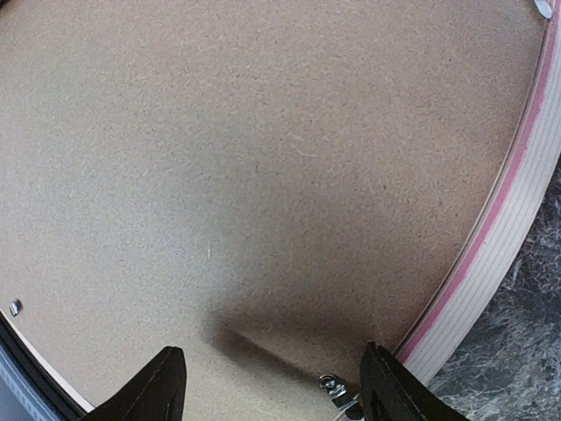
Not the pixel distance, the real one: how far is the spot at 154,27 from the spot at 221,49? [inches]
About 1.5 in, straight-line.

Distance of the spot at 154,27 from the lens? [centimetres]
Roughly 10.5 cm from the viewpoint.

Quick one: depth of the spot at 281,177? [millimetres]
The camera is 97 mm from the spot at 281,177.

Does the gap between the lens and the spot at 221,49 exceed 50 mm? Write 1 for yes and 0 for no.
1

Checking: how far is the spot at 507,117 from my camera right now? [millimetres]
Its depth is about 76 mm.

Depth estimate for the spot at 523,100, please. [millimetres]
Somewhere near 73 mm.

